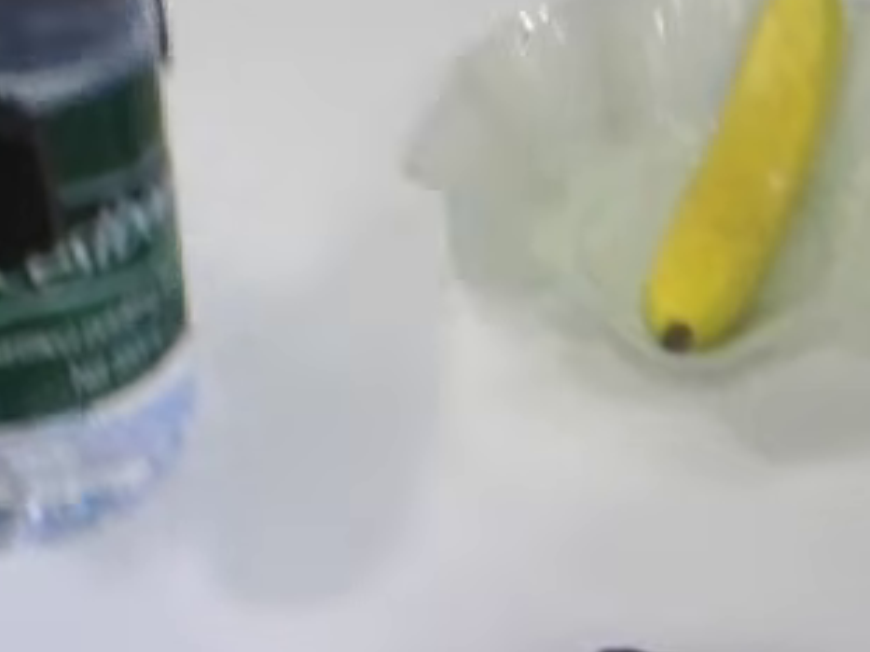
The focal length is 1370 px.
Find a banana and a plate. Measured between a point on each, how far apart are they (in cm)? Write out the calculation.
Banana: at (742, 124), depth ~ 54.0 cm
Plate: at (569, 138), depth ~ 59.2 cm
Gap across the image ~ 5.6 cm
Depth gap = 59.2 - 54.0 = 5.2 cm
Total distance = sqrt(gap across the image**2 + depth gap**2) = sqrt(5.6**2 + 5.2**2) = 7.6 cm
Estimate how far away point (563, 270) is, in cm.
54.5
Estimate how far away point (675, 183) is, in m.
0.57
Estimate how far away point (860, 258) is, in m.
0.52
